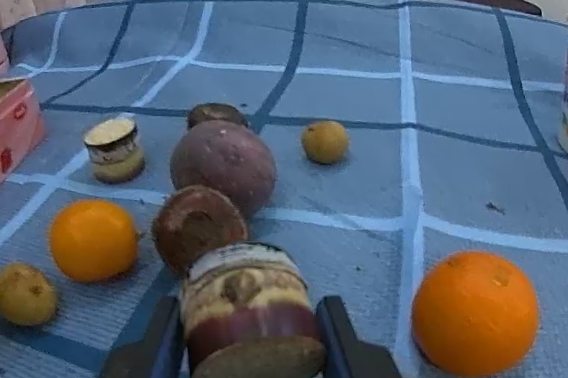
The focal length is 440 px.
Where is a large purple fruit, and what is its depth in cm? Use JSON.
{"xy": [224, 160], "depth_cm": 19.1}
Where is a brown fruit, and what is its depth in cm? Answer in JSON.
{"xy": [199, 228], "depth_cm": 17.6}
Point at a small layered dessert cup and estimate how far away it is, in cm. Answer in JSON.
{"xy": [253, 325], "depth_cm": 9.2}
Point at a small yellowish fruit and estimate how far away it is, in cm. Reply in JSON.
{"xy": [26, 293], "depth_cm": 15.9}
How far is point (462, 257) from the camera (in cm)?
13.8
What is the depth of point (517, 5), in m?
1.606
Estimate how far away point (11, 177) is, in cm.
27.4
